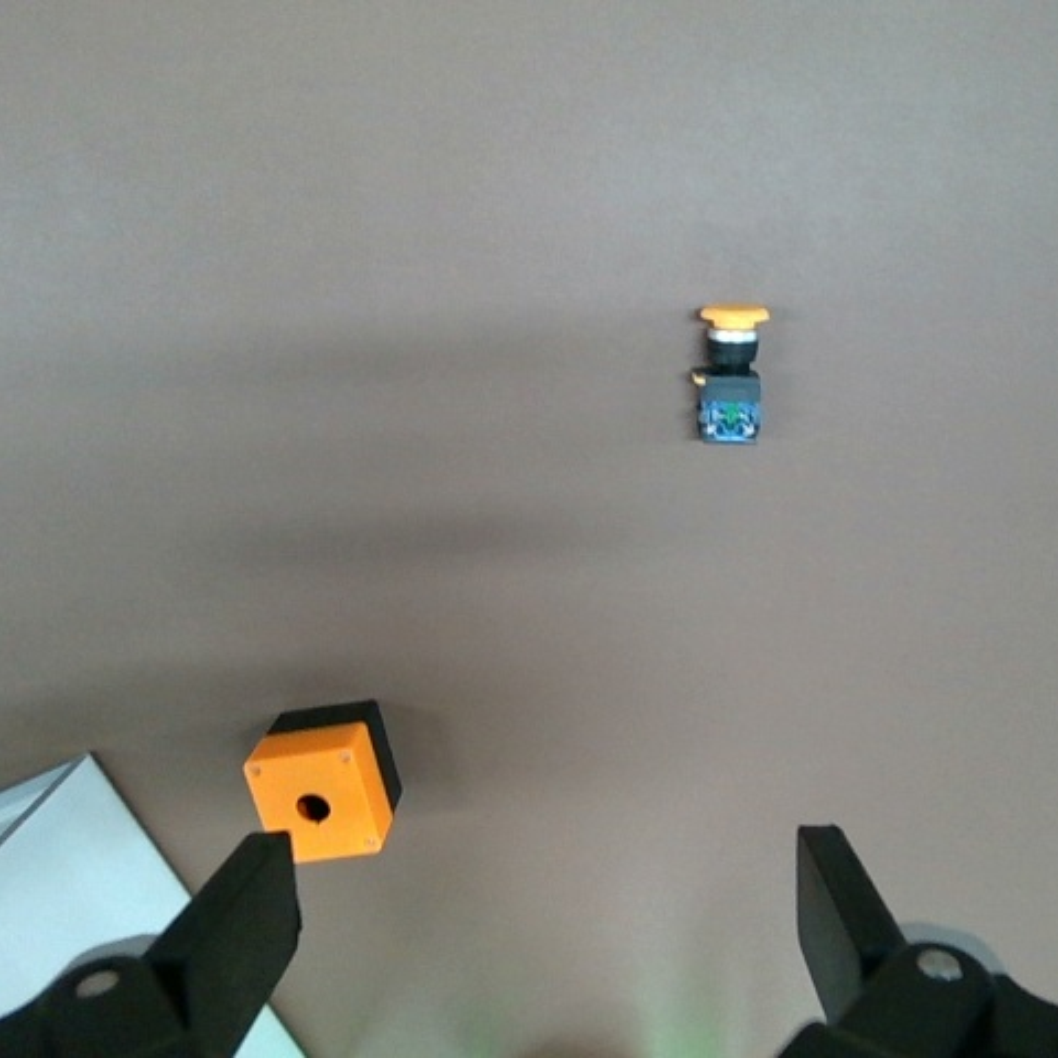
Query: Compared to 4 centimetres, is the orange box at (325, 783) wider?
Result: Yes
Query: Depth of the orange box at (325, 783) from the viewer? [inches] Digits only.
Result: 20.9
